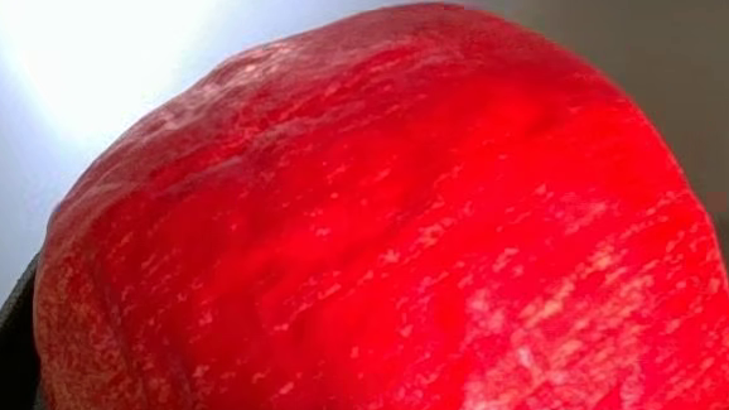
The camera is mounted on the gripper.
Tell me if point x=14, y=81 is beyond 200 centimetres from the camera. No
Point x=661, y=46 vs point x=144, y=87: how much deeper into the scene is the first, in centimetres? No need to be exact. 40
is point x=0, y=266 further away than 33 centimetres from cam Yes
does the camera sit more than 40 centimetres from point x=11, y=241 Yes
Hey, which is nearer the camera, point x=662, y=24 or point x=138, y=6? point x=138, y=6
